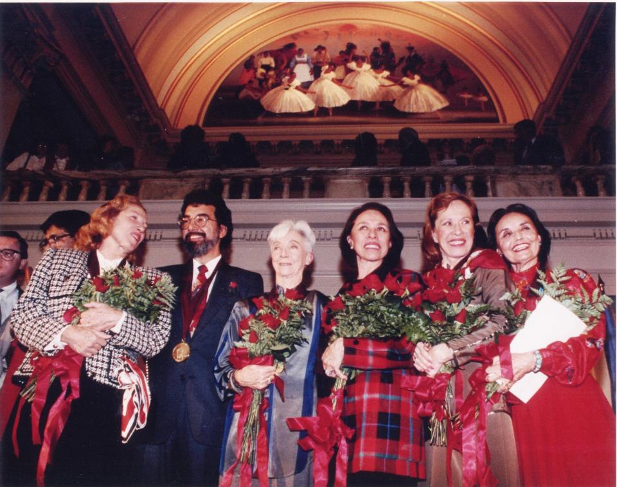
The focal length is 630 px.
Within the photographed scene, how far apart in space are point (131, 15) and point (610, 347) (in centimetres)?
779

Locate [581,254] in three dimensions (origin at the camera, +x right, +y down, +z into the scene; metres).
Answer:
(2.05, 0.08, 4.71)

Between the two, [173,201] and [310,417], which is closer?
[310,417]

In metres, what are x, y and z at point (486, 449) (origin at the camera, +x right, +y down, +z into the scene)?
(0.92, 1.07, 3.23)

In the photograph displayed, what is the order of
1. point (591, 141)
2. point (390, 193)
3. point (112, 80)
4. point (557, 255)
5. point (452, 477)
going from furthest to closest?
1. point (112, 80)
2. point (591, 141)
3. point (390, 193)
4. point (557, 255)
5. point (452, 477)

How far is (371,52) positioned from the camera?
384 inches

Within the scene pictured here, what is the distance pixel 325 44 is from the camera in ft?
32.0

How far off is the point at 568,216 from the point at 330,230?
74.7 inches

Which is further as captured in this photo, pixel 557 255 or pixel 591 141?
pixel 591 141

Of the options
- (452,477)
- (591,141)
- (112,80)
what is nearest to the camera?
(452,477)

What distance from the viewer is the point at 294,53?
9.81m

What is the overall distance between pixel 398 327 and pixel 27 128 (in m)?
5.92

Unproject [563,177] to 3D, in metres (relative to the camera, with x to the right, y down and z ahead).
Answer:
(2.25, -0.59, 5.53)

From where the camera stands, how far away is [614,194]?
503cm

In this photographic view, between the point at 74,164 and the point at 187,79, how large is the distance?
364 cm

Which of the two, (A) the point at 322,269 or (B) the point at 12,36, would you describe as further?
(B) the point at 12,36

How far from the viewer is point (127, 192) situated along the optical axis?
5.75 metres

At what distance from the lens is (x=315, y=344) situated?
3639 mm

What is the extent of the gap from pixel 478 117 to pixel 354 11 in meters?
2.52

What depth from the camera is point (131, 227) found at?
4.18m

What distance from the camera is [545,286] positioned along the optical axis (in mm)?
3420

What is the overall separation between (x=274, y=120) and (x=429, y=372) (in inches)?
278

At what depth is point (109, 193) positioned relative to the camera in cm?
570
